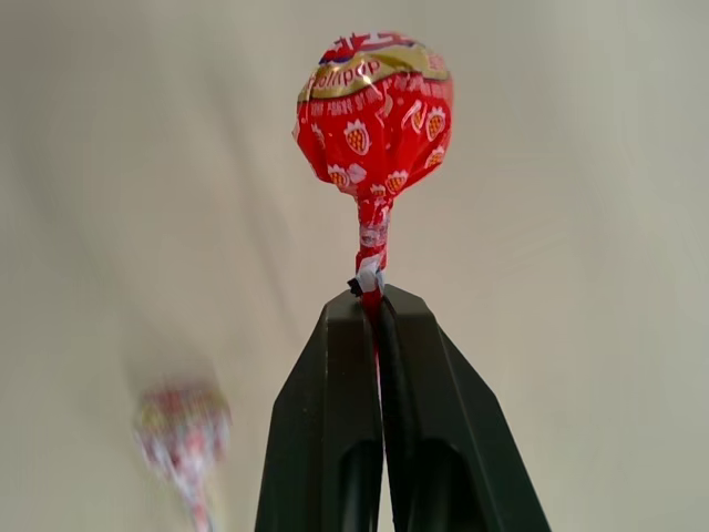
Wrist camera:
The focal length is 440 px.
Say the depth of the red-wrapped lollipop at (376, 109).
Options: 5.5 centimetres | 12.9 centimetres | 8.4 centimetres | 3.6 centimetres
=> 8.4 centimetres
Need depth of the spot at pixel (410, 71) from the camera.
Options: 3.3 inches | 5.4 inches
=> 3.3 inches
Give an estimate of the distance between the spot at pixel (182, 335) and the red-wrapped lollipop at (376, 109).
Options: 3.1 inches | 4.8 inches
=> 4.8 inches
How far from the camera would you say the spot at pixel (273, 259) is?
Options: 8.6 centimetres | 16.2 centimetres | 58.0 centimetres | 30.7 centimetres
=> 16.2 centimetres
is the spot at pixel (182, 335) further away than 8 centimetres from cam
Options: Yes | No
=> Yes
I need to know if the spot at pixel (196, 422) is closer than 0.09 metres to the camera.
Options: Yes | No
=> No
